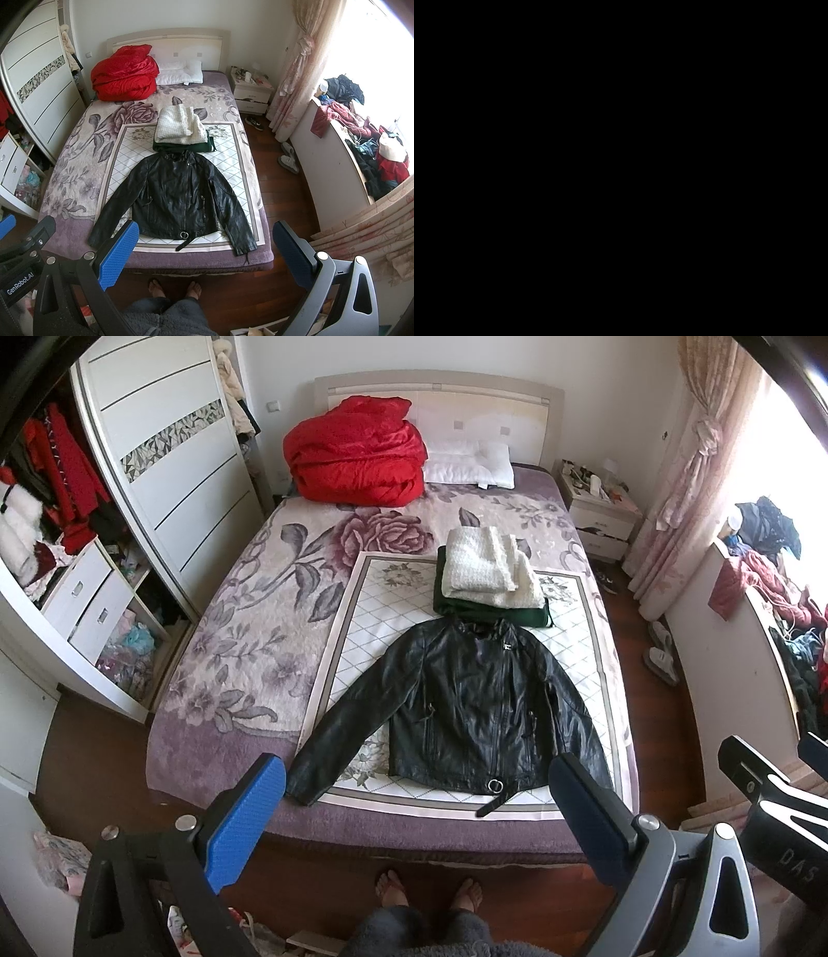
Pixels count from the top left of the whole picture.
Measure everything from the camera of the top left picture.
closest to cam between pixel 250,126 and the folded white knit located at 181,125?
The folded white knit located at 181,125.
closest to cam between the folded green garment located at 204,147 and pixel 244,118?
The folded green garment located at 204,147.
closest to cam between the bed located at 77,160 and pixel 250,100?
The bed located at 77,160.
